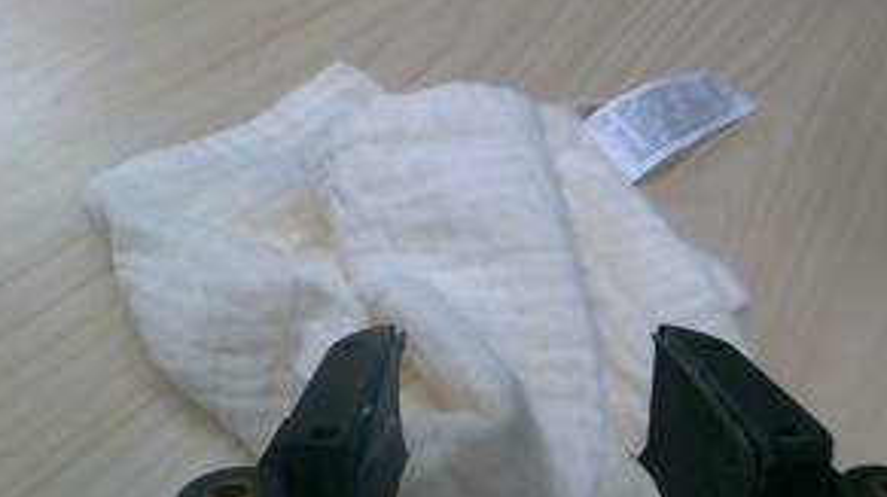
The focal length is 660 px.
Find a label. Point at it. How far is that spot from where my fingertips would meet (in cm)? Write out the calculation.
Where the fingertips would meet: at (520, 379), depth ≈ 11.4 cm
Label: at (681, 108), depth ≈ 25.7 cm
Forward = object depth - fingertip depth = 25.7 - 11.4 = 14.3 cm
Right of the fingertips ≈ 7.5 cm
Down from the fingertips ≈ -9.6 cm
Straight-line distance = sqrt(forward^2 + right^2 + down^2) = sqrt(14.3^2 + 7.5^2 + (-9.6)^2) = 18.8 cm
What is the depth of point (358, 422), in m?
0.07
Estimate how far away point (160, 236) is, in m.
0.17
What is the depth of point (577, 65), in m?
0.27
